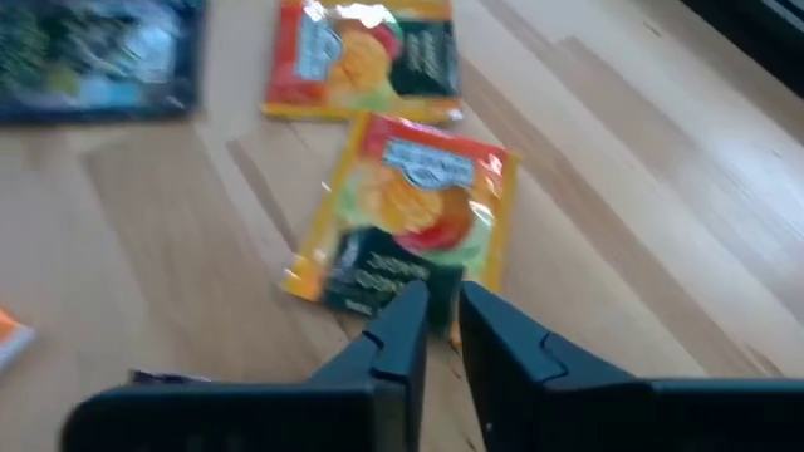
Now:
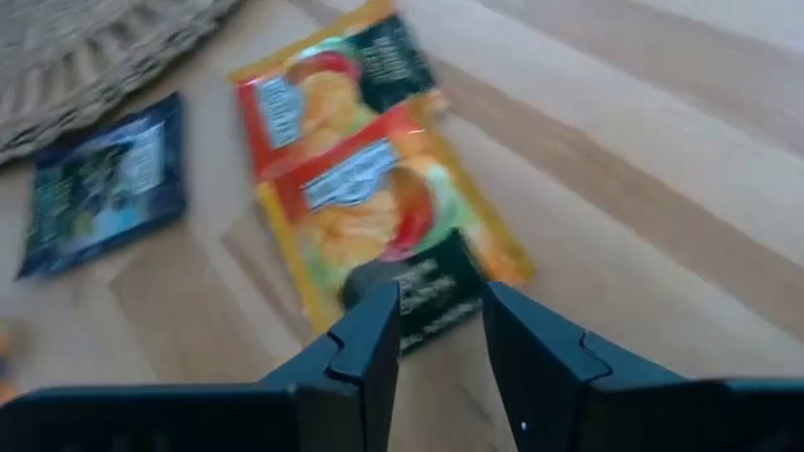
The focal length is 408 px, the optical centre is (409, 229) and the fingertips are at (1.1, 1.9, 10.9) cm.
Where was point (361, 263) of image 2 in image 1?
[380, 227]
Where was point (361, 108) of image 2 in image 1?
[387, 83]
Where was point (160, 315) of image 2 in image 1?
[144, 202]
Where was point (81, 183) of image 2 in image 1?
[64, 36]
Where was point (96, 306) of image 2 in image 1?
[60, 174]
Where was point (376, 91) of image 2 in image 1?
[406, 75]
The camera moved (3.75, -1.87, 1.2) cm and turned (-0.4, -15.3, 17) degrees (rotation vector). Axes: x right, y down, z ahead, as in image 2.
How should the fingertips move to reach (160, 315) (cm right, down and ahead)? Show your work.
In image 1: (144, 202)
Lens distortion: small
Without the rotation = (144, 202) rotated by (0.4, 15.3, -17) degrees = (280, 257)
Parallax in x = 280 - 160 = 120 px
Pixels from centre = 280 - 409 = -129 px
Depth = (focal length * move right - pixels from centre * move ahead) / parallax = (408 * 3.75 - (-129) * 1.2) / 120 = (1530 - (-154.8)) / 120 = 1684.8 / 120 = 14.0 cm
Right of the camera = (x - centre x) * depth / focal length = (160 - 409) * 14.0 / 408 = -8.5 cm
Down from the camera = (y - centre y) * depth / focal length = (315 - 229) * 14.0 / 408 = 3.0 cm
From the fingertips = (right, down, depth) - fingertips = (-8.5, 3.0, 14.0) - (1.1, 1.9, 10.9) = (-9.6, 1.1, 3.1) cm
Between the fingers? no
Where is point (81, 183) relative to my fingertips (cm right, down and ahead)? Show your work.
In image 1: (64, 36)
Lens distortion: small
Without the rotation = (64, 36) rotated by (0.4, 15.3, -17) degrees = (186, 142)
Parallax in x = 186 - 81 = 105 px
Pixels from centre = 186 - 409 = -223 px
Depth = (focal length * move right - pixels from centre * move ahead) / parallax = (408 * 3.75 - (-223) * 1.2) / 105 = (1530 - (-267.6)) / 105 = 1797.6 / 105 = 17.1 cm
Right of the camera ≈ -14.0 cm
Down from the camera ≈ -1.9 cm
From the fingertips = (right, down, depth) - fingertips = (-14.0, -1.9, 17.1) - (1.1, 1.9, 10.9) = (-15.1, -3.8, 6.2) cm
Between the fingers? no
